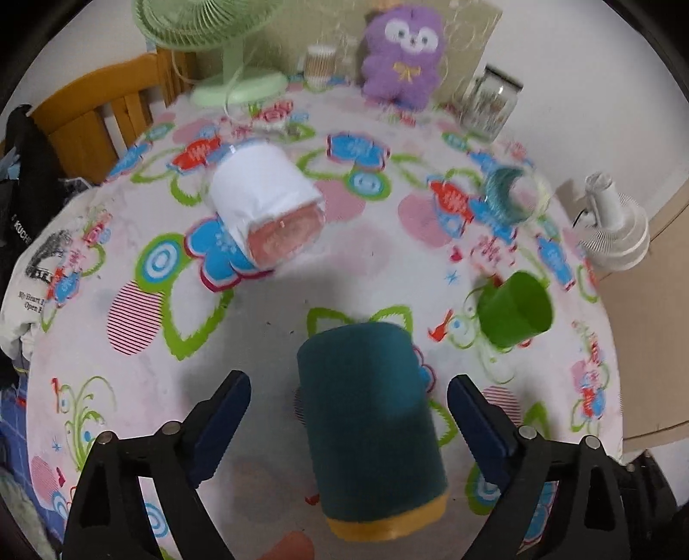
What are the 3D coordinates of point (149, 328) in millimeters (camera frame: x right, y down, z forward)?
(-144, 20, 153)

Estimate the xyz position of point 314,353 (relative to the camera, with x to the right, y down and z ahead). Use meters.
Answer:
(-0.016, 0.025, 0.124)

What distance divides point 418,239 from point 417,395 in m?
0.150

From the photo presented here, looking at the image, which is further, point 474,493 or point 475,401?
point 474,493

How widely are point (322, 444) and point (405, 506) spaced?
0.158ft

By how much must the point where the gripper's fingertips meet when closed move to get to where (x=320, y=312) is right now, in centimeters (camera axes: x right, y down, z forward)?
(-1.8, -2.7, 5.2)

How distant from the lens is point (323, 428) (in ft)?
0.364

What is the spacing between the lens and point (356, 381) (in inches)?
4.40

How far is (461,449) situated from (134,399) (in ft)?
0.768

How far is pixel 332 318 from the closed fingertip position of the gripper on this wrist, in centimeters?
5.7

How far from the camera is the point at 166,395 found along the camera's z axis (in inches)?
5.43

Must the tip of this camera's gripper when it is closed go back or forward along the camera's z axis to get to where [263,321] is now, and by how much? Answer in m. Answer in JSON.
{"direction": "forward", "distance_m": 0.042}

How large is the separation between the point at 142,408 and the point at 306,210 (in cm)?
17.4

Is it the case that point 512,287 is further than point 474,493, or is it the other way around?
point 512,287

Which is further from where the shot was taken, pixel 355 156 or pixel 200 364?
pixel 355 156

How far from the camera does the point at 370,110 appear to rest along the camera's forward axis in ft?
1.085

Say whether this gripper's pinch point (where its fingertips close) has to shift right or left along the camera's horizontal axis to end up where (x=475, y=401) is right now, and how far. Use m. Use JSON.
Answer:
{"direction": "right", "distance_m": 0.048}

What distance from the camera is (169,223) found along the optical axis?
0.627 feet

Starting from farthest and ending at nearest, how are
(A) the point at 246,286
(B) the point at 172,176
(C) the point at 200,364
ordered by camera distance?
(B) the point at 172,176
(A) the point at 246,286
(C) the point at 200,364

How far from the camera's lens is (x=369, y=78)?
326 millimetres

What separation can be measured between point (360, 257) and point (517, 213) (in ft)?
0.675

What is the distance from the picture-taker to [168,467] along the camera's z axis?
0.050 metres

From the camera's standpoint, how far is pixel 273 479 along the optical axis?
0.130 meters

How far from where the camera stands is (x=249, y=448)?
0.136 meters

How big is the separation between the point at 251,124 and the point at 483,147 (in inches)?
14.53

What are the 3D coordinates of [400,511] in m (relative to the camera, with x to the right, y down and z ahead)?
(0.023, 0.091, 0.085)

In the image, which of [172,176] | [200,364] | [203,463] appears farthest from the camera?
[172,176]
